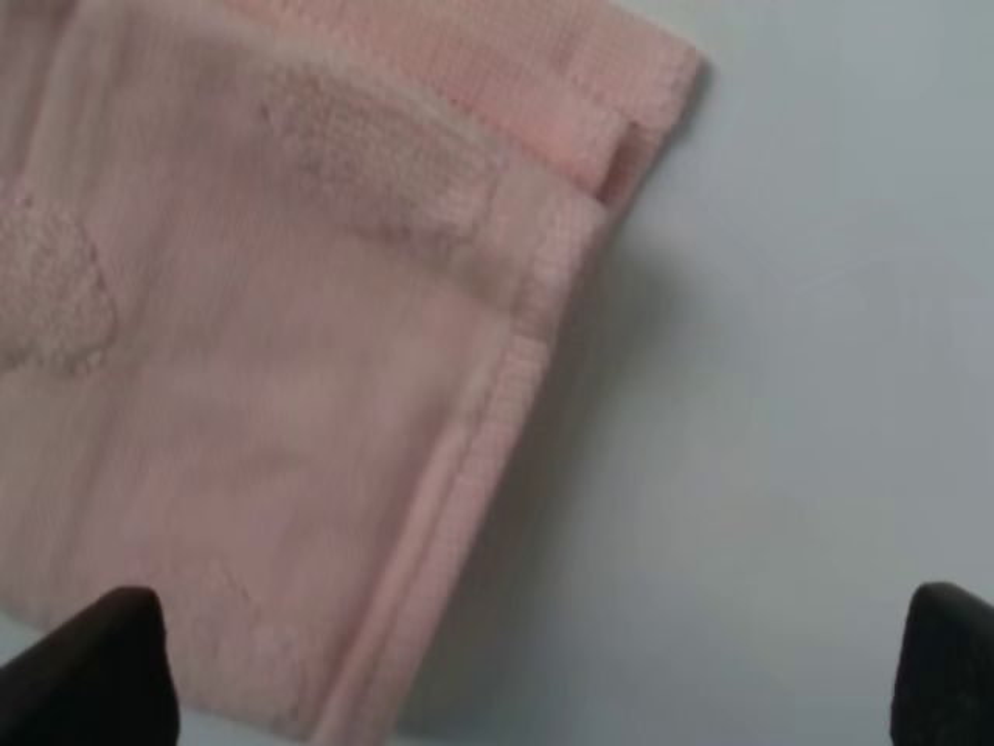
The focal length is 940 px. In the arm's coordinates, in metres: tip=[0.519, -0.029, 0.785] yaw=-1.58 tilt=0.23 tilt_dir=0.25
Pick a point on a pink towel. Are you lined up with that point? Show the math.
Pink towel: pixel (212, 218)
Going straight down, the gripper lands at: (521, 486)
Offset right in the picture ≈ -0.050 m
Offset up in the picture ≈ 0.049 m
Picture right, in the arm's axes = (cos(yaw), sin(yaw)) = (cos(-1.58), sin(-1.58)) = (-0.009, -1.000)
Picture up, in the arm's axes = (-sin(yaw), cos(yaw)) = (1.000, -0.009)
Move = offset right · picture right + offset up · picture up = -0.050 · (-0.009, -1.000) + 0.049 · (1.000, -0.009) = (0.049, 0.050) m
New position = tip + move = (0.519, -0.029) + (0.049, 0.050) = (0.568, 0.021) m
Length of the move = √(0.049² + 0.050²) = 0.070 m
Lined up (within 0.02 m)? 0.070 ≥ 0.02, so no
